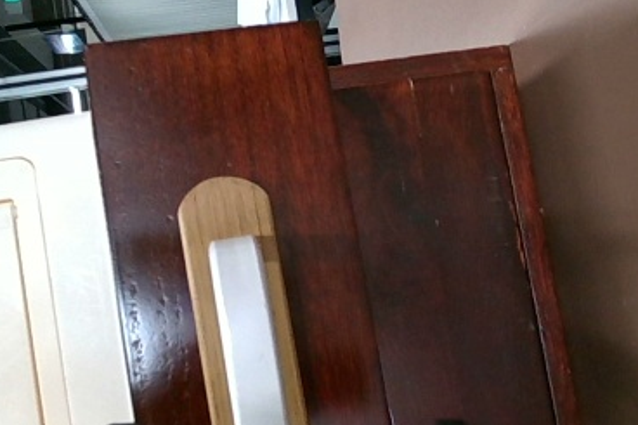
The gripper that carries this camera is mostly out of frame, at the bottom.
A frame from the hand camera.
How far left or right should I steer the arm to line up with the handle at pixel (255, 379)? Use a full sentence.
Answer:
The sideways correction needed to align the end effector with the handle at pixel (255, 379) is 0.7 centimetres to the left.
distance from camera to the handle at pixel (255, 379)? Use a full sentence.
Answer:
The handle at pixel (255, 379) lies at roughly 17.6 centimetres from the camera.
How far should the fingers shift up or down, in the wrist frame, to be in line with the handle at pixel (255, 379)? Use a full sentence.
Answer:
The gripper's vertical error to the handle at pixel (255, 379), expressed in its own frame, is 0.3 centimetres up.
